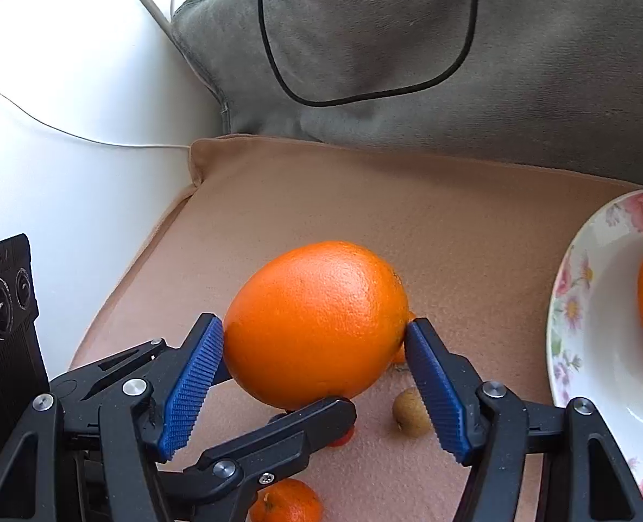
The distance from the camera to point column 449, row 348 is 17.7 centimetres.
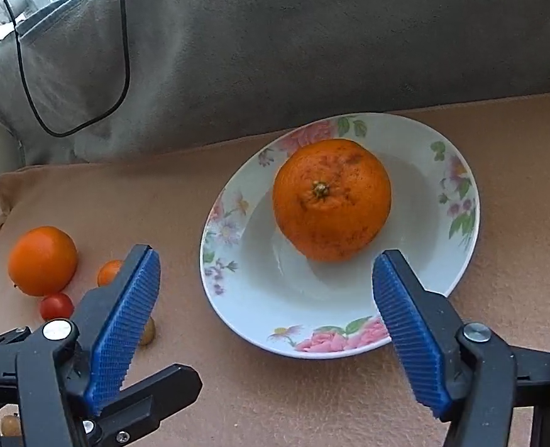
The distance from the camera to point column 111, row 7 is 25.5 centimetres.
